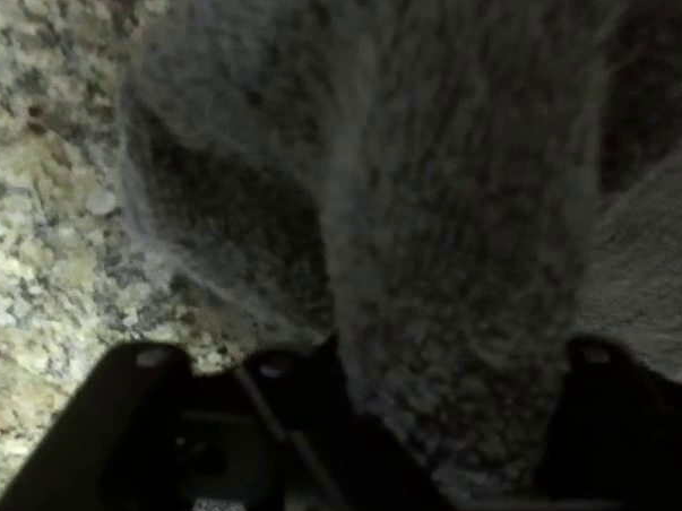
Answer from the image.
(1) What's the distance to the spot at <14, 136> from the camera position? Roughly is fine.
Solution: About 24 cm
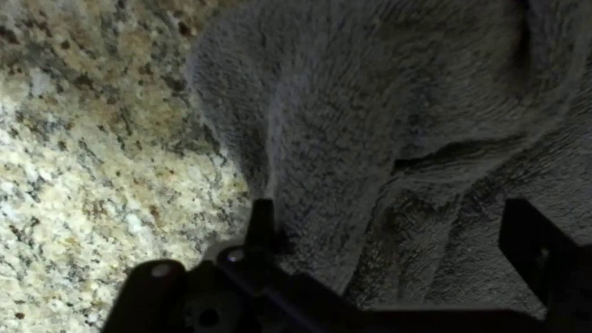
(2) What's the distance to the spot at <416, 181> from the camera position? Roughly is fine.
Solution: About 18 cm
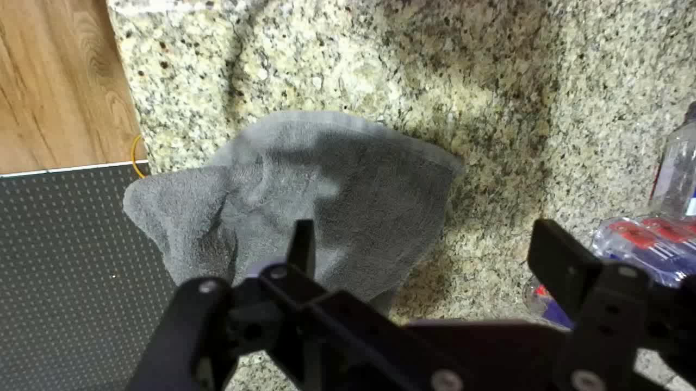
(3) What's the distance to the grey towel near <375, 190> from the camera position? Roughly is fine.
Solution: About 45 cm
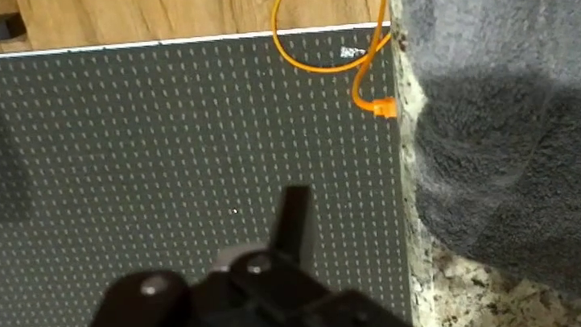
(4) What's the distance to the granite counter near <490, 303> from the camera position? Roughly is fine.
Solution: About 35 cm
